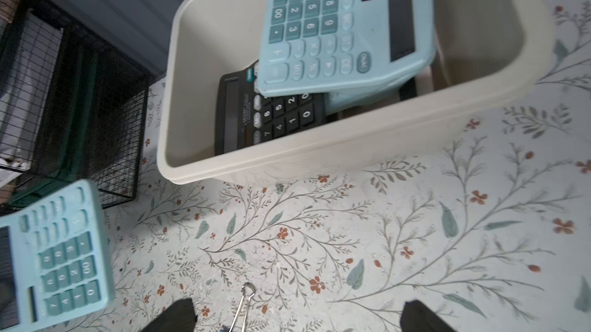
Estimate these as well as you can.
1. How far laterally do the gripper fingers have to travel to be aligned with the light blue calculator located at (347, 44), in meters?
0.040 meters right
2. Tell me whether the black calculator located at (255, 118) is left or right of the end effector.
left
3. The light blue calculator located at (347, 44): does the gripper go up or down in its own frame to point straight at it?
up
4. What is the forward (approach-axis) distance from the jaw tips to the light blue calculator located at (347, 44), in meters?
~0.162 meters
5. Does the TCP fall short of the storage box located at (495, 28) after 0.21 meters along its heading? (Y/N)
N
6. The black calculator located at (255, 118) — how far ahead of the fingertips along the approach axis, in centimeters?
~19.5 centimeters
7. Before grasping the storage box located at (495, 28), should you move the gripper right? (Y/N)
Y
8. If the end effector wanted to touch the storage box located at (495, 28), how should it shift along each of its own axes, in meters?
0.120 meters right; 0.108 meters up; 0.102 meters forward
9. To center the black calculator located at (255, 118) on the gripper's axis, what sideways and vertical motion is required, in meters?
0.053 meters left; 0.038 meters up
